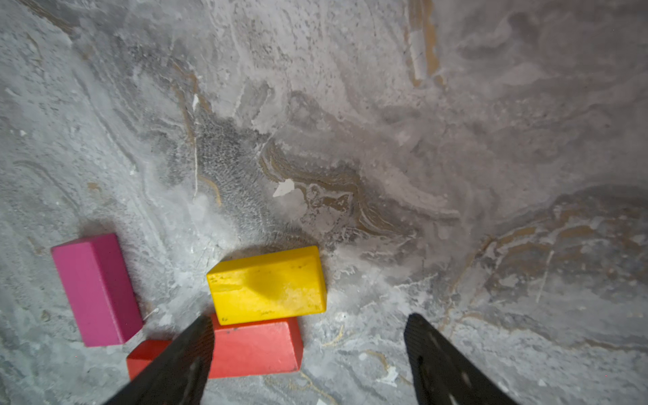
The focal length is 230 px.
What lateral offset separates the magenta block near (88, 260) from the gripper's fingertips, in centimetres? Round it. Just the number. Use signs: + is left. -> +12
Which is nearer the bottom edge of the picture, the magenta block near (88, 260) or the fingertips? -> The fingertips
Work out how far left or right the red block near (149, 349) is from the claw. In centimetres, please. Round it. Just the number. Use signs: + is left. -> +10
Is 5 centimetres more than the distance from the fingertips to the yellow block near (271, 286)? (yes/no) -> Yes
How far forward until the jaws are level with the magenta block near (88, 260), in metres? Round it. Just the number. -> 0.03
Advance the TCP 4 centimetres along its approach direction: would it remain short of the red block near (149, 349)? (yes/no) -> No
